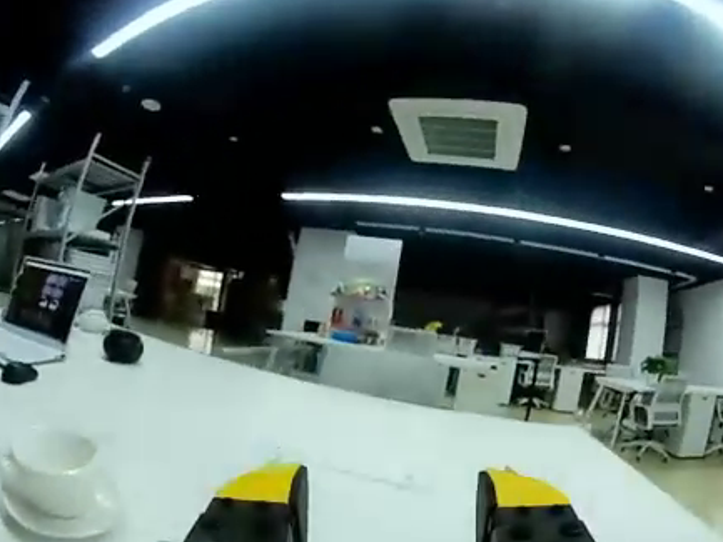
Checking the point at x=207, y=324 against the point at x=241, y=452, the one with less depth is the point at x=241, y=452.
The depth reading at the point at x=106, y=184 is 2.52 meters.
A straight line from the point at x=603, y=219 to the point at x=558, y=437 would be 3.39 meters long.
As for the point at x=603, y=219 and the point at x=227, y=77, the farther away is the point at x=603, y=219.
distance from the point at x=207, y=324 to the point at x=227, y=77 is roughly 3.83 meters
